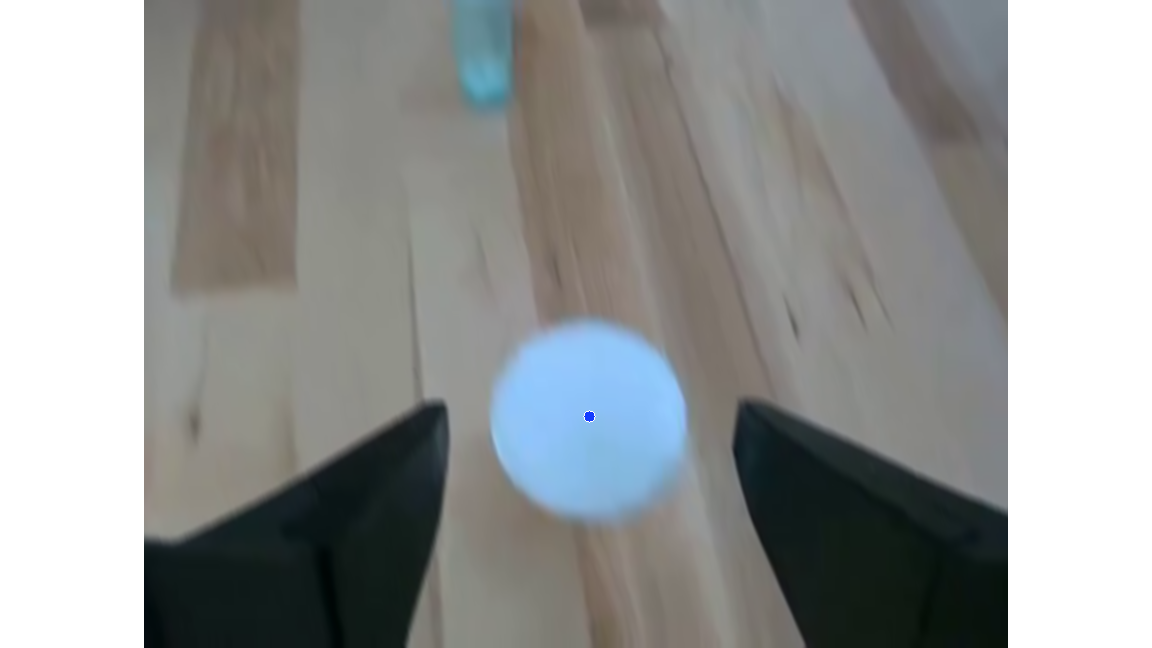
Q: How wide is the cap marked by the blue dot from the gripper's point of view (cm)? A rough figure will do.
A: My estimate is 4 cm.
